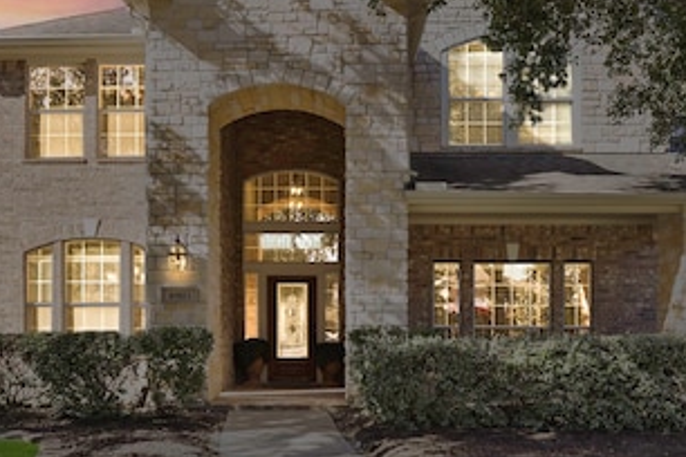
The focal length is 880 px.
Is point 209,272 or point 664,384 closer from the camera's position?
point 664,384

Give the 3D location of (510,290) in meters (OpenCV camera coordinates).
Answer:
(3.37, 1.26, 17.89)

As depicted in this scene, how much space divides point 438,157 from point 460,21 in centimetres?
303

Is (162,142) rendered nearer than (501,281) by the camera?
Yes

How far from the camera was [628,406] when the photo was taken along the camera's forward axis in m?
11.4

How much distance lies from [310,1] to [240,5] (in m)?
1.13

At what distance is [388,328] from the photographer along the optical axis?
1326cm

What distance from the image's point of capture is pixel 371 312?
45.8ft

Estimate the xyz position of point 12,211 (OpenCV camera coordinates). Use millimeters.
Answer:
(-6911, -347, 18083)

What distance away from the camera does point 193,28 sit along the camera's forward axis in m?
14.3

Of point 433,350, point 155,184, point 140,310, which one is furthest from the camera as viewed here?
point 140,310

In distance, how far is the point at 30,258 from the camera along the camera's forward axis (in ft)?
59.4

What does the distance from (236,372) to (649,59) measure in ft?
31.5

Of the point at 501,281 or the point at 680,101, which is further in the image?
the point at 501,281

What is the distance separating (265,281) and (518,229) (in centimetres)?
535

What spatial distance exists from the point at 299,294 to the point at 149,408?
21.4 feet

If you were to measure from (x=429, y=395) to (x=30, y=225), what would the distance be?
1041 cm

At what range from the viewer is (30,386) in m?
12.9

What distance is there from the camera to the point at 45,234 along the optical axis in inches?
706

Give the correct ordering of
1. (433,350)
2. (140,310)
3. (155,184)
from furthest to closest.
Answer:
(140,310), (155,184), (433,350)

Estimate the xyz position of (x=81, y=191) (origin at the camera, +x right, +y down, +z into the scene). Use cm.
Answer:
(-542, -76, 1802)

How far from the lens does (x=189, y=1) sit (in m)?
14.3

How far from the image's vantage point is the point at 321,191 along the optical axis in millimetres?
18522
